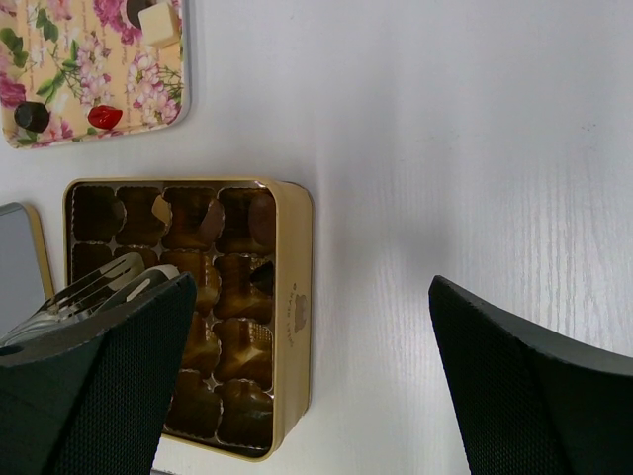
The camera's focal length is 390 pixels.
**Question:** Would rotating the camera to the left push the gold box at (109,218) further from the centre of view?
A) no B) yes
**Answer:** A) no

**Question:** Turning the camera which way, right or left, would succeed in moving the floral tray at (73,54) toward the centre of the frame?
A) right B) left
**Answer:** B) left

